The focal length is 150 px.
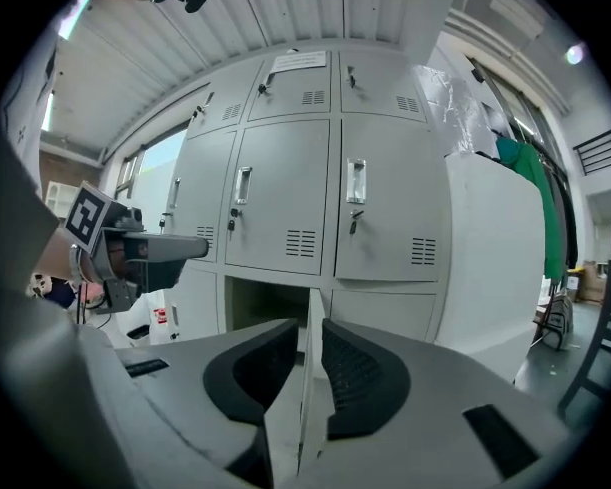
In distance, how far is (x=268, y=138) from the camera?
37.0 centimetres

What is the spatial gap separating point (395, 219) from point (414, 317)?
0.244m

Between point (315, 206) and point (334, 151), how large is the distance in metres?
0.152

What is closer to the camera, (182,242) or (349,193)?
(182,242)

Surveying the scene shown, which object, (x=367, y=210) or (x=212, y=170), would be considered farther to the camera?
(x=212, y=170)

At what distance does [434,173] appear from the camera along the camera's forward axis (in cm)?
28.9

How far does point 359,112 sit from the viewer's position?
326mm

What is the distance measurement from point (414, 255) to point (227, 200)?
1.632ft

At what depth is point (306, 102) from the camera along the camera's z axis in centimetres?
35.3

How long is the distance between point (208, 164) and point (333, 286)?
0.522 m

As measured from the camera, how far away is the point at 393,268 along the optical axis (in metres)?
0.303

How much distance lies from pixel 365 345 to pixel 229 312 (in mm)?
448

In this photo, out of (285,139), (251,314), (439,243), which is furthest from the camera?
(251,314)

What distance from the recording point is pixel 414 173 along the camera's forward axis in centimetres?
30.0

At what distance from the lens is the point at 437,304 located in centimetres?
28.7

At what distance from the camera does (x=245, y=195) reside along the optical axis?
0.378m

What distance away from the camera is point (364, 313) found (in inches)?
12.65

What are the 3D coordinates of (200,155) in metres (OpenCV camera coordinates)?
(-0.363, -0.305, 0.414)

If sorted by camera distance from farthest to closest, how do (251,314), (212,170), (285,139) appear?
(251,314), (212,170), (285,139)

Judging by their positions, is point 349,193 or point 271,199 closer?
point 349,193

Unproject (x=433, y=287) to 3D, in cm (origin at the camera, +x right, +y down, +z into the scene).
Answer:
(30.9, 10.5, 29.1)

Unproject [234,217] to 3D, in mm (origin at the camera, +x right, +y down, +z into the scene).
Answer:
(-191, -72, 382)

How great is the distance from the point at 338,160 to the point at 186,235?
1.636ft
